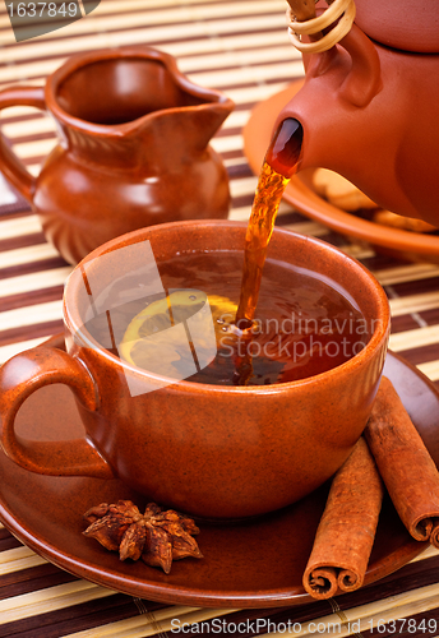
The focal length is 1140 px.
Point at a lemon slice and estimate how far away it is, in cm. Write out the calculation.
Location: (170, 333)
Opposite edges: (121, 357), (231, 301)
Size in pixels = √((231 - 121)² + (357 - 301)²) = 123 px
True size ≈ 3.7 cm
Distance = focal length · true size / size in pixels = 1140 · 3.7 / 123 = 34.3 cm
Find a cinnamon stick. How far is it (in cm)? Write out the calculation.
Location: (346, 527)
Opposite edges: (326, 597), (365, 442)
Size in pixels = √((365 - 326)² + (597 - 442)²) = 160 px
True size ≈ 4.3 cm
Distance = focal length · true size / size in pixels = 1140 · 4.3 / 160 = 30.6 cm
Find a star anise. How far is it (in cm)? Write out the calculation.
Location: (143, 532)
Opposite edges: (84, 518), (198, 548)
Size in pixels = √((198 - 84)² + (548 - 518)²) = 118 px
True size ≈ 3.2 cm
Distance = focal length · true size / size in pixels = 1140 · 3.2 / 118 = 30.9 cm
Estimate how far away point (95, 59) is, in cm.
45.1
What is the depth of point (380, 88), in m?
0.278
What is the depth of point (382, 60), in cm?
27.9
